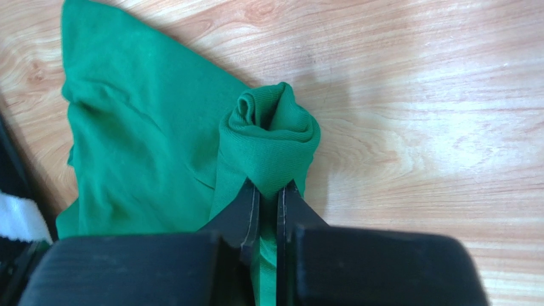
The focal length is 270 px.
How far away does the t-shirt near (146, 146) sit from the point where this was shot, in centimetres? 20.7 centimetres.
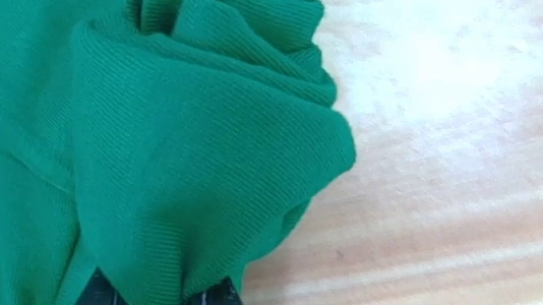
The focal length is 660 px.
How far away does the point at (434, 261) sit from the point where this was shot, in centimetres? 18.4 centimetres.
